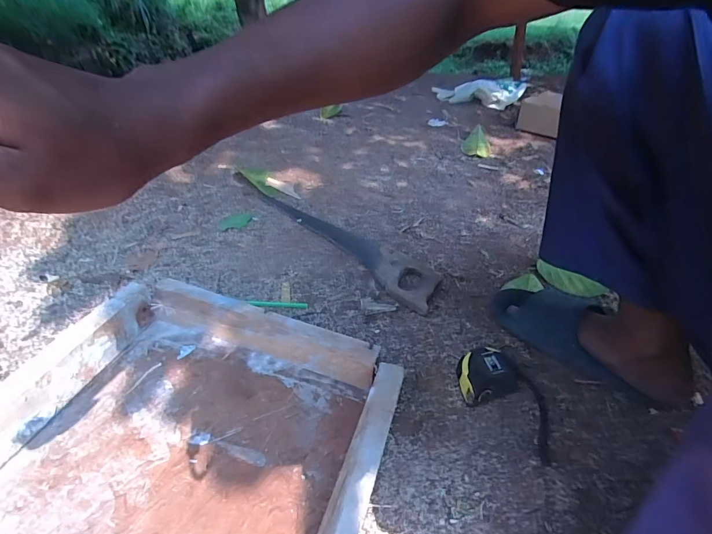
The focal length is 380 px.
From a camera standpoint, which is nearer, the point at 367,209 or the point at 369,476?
the point at 369,476

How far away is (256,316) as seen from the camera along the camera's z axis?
0.517 m

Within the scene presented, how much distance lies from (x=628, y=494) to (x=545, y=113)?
129.3cm

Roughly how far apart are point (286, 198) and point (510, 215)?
54.7 cm

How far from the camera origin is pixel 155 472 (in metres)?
0.401

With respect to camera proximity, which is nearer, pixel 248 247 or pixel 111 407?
pixel 111 407

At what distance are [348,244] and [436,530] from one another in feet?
1.703

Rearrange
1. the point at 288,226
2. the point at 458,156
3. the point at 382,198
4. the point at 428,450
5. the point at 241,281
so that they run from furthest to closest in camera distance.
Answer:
the point at 458,156, the point at 382,198, the point at 288,226, the point at 241,281, the point at 428,450

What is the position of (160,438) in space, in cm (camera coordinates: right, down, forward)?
(-22.3, 19.5, 43.1)

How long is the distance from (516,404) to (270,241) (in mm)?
535

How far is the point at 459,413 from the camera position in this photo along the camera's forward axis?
0.482 m

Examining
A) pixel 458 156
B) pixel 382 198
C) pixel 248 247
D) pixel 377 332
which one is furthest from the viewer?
pixel 458 156

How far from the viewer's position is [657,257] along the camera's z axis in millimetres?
424

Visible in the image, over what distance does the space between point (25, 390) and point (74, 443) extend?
0.260ft

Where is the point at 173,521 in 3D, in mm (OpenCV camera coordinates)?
(-176, 245, 364)

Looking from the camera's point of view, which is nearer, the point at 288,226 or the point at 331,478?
the point at 331,478

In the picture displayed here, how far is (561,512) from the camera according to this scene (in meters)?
0.400

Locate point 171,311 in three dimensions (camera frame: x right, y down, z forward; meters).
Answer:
(-0.273, 0.065, 0.557)

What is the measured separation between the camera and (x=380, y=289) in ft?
2.188

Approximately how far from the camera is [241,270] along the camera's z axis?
70.1cm

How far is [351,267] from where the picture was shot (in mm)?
721

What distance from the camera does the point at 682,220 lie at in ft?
1.301

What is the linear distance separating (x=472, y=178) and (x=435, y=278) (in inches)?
20.52
